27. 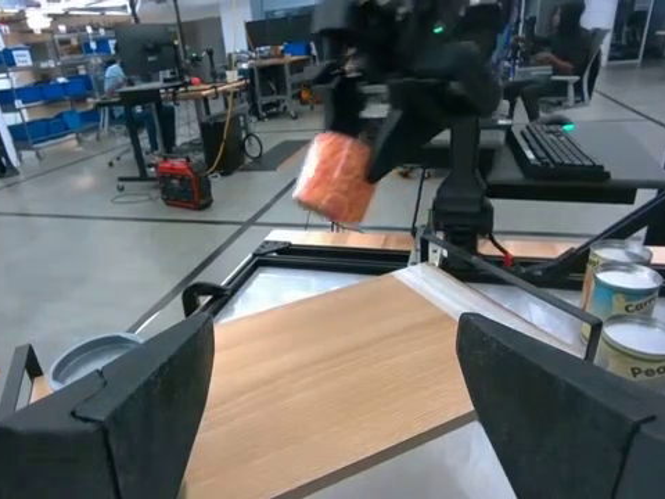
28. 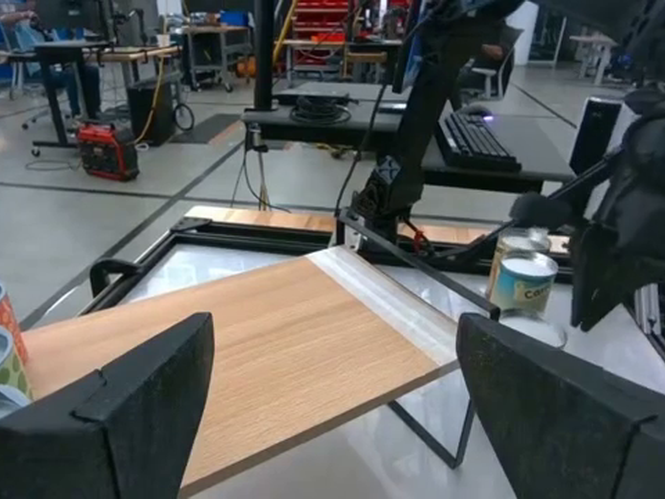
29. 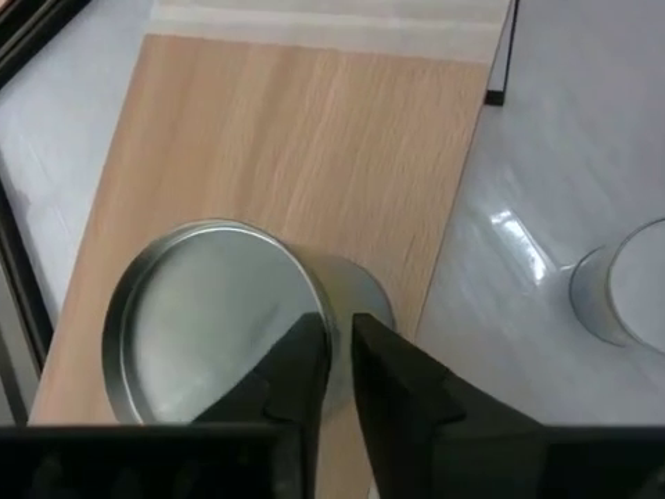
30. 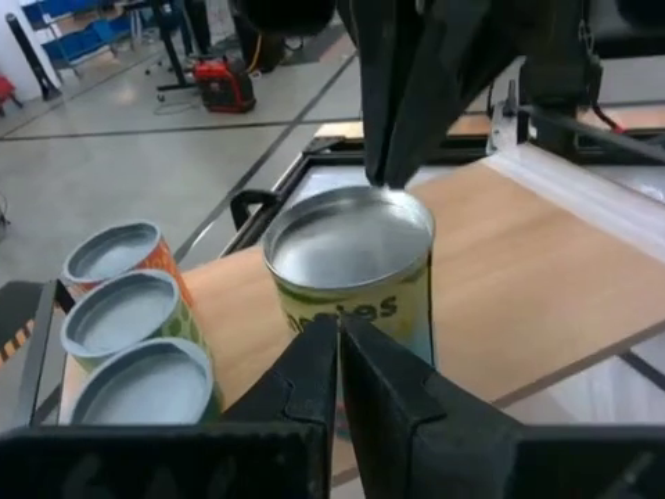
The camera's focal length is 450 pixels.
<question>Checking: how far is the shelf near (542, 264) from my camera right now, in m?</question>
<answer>0.28 metres</answer>
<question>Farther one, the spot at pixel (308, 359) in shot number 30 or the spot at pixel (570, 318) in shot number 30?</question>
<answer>the spot at pixel (570, 318) in shot number 30</answer>
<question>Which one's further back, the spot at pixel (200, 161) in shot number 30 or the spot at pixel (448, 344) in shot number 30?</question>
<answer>the spot at pixel (200, 161) in shot number 30</answer>
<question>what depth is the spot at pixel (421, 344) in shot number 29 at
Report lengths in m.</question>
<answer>0.33 metres</answer>
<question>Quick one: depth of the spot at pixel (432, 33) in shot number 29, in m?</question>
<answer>0.21 metres</answer>
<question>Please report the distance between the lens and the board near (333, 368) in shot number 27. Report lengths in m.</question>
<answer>0.35 metres</answer>
